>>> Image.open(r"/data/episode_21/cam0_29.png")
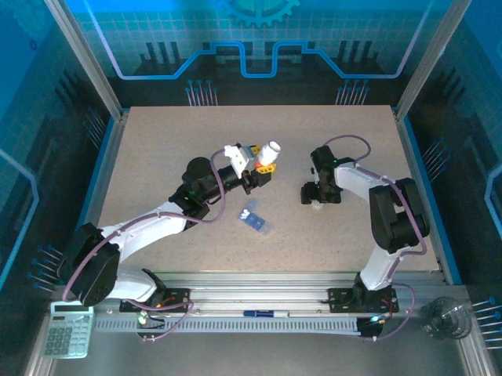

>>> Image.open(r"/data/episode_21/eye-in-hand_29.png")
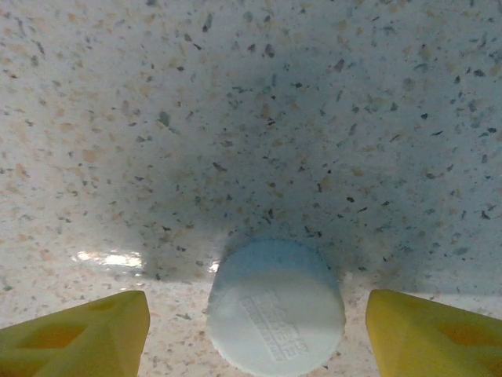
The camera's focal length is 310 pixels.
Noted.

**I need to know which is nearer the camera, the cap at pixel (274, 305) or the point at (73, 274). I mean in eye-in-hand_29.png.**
cap at pixel (274, 305)

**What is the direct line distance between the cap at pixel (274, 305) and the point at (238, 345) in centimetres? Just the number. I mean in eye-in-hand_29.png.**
1.7

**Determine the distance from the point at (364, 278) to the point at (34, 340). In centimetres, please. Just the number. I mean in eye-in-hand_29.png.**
9.0

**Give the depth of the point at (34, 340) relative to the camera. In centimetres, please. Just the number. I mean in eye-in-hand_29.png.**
6.7

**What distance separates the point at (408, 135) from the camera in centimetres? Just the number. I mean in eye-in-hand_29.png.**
8.5

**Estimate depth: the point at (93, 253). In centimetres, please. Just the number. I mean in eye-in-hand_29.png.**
10.4

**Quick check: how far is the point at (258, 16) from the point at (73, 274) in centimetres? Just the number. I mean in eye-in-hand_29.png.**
10.2

